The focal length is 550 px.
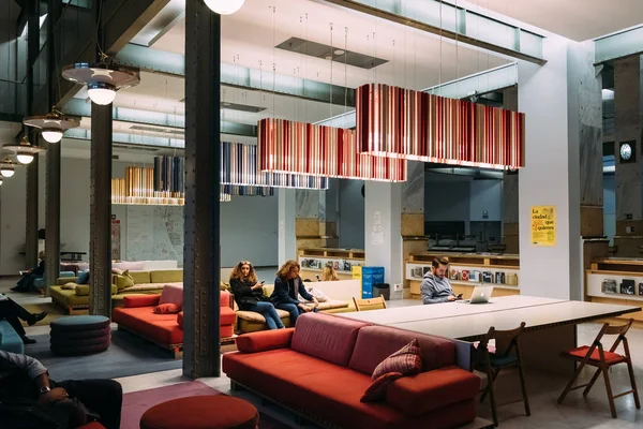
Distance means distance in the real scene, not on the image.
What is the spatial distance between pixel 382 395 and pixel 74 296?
28.8 feet

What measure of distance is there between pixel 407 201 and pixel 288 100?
406 cm

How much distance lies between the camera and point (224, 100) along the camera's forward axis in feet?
46.3

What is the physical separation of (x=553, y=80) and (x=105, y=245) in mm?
8596

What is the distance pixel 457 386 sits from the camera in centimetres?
420

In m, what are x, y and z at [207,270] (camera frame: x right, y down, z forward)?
(-1.34, 0.66, 6.49)

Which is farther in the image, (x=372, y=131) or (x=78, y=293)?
(x=78, y=293)

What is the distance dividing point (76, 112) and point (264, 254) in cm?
1277

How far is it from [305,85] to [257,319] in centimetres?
641

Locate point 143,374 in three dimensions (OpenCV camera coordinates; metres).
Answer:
(-2.12, 1.90, 6.59)

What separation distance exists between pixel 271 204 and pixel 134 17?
1880 centimetres

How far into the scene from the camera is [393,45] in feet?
32.6

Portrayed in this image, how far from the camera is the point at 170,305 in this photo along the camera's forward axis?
8.82 m

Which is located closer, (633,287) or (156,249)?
(633,287)

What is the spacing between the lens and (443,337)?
15.6 ft

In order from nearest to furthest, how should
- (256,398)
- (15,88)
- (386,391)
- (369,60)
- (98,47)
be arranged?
(386,391)
(256,398)
(98,47)
(369,60)
(15,88)

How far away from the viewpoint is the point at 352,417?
13.3ft

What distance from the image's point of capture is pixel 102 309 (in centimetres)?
990

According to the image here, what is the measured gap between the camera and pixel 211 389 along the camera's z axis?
592cm

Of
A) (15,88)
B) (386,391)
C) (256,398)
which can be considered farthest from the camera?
(15,88)

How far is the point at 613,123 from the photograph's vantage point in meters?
17.0

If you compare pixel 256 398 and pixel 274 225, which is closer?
pixel 256 398

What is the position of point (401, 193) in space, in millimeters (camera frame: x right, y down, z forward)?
(2083, -545, 14461)
